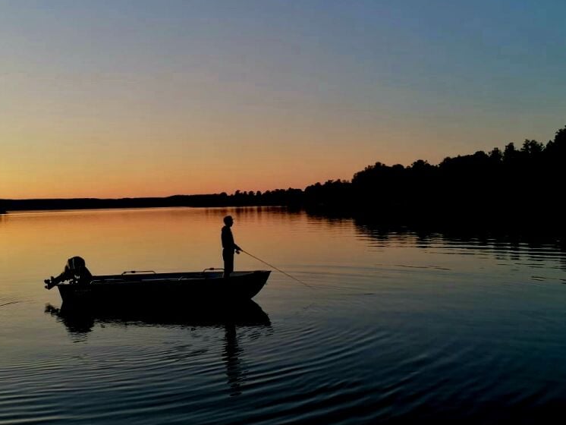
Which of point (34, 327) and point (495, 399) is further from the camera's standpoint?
point (34, 327)

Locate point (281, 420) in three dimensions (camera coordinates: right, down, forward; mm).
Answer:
(-69, 4598, 13074)

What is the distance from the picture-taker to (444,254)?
168ft

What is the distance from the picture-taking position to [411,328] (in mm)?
23264

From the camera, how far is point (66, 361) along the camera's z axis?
62.9 ft

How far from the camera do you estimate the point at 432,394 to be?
15107 mm

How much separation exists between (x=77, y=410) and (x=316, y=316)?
13.7 metres

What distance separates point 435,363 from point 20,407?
11758 mm

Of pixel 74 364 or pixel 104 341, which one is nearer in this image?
pixel 74 364

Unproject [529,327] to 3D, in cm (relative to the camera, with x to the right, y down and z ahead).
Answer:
(949, 442, 2344)

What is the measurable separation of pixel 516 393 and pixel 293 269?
3057 cm

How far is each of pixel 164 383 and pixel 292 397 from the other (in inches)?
152

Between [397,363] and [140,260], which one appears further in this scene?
[140,260]

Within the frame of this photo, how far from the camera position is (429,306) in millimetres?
28189

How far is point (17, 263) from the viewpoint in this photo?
181 feet

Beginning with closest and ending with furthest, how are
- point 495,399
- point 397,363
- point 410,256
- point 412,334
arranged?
point 495,399 → point 397,363 → point 412,334 → point 410,256

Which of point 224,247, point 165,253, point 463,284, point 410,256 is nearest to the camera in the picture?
point 224,247

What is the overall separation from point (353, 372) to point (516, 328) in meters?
9.26

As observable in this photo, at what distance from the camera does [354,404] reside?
46.6 feet

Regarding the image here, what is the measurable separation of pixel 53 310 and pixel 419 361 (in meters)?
20.3

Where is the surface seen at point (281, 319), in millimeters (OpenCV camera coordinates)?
(-127, 4699, 25845)

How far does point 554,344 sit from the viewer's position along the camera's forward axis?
2075cm

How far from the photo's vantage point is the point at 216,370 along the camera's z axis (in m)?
17.4
